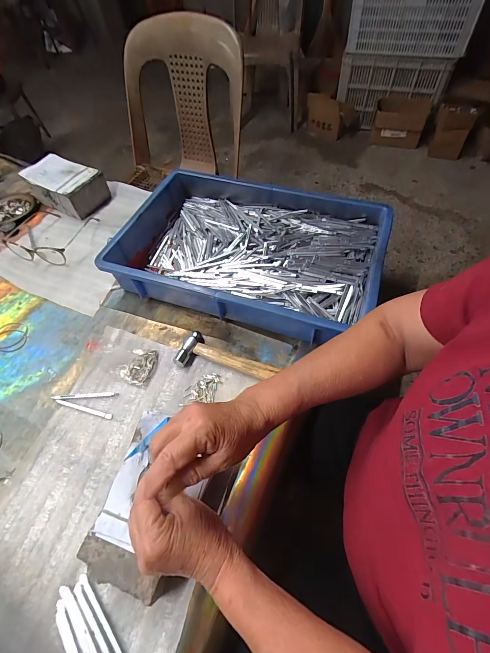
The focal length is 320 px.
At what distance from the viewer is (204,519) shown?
28.3 cm

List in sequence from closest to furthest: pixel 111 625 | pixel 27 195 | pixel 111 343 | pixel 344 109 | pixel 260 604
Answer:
pixel 260 604 < pixel 111 625 < pixel 111 343 < pixel 27 195 < pixel 344 109

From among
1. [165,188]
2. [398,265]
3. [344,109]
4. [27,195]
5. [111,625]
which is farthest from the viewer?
[344,109]

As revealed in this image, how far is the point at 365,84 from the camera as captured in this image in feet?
4.692

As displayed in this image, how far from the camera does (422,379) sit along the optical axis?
0.286 metres

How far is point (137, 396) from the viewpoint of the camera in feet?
1.479

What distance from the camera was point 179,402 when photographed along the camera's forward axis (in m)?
0.445

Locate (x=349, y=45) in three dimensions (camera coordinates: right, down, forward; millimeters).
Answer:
(446, -1205, 1362)

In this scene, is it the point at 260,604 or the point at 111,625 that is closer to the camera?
the point at 260,604

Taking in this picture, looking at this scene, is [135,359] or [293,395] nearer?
[293,395]

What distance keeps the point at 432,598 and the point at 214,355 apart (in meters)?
0.340

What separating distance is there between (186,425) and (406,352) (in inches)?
9.26

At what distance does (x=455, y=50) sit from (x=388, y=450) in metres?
1.658

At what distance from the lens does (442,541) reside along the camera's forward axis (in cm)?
20.7

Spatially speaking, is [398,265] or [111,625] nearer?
[111,625]

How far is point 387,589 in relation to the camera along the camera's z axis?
26.7 cm

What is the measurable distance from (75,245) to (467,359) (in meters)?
0.664

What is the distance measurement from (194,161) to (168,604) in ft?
3.524

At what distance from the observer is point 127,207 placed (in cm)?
69.0

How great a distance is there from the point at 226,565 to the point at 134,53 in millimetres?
1067

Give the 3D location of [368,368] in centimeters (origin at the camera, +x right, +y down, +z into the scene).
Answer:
(12.7, 4.3, 32.6)

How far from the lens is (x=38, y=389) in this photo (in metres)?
0.464

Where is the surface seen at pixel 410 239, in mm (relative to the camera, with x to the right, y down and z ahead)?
(665, -351, 1276)
